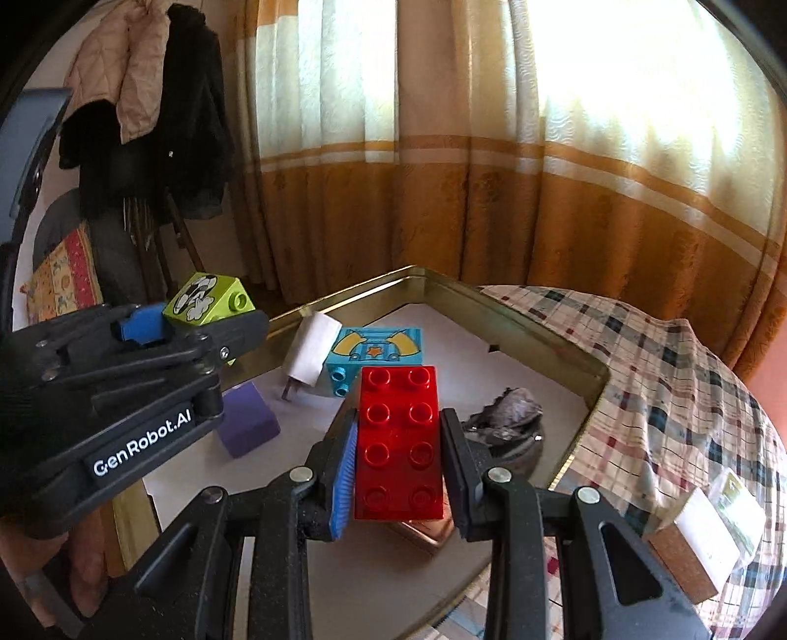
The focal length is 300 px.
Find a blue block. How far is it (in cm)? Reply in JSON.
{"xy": [359, 347], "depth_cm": 20.1}
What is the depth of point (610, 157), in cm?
38.3
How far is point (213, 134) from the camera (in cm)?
74.3
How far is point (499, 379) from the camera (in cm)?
21.8
